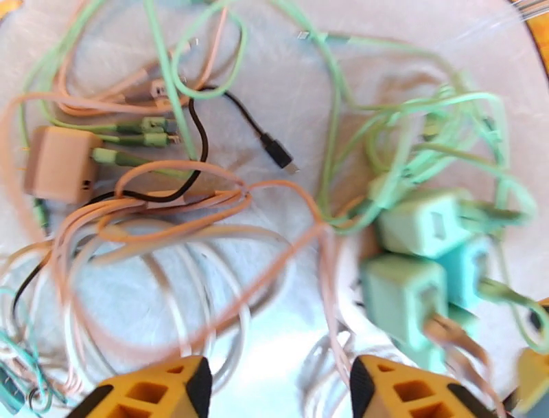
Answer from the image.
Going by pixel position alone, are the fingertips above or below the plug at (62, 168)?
below
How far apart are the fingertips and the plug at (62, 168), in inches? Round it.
6 in
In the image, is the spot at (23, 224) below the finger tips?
no
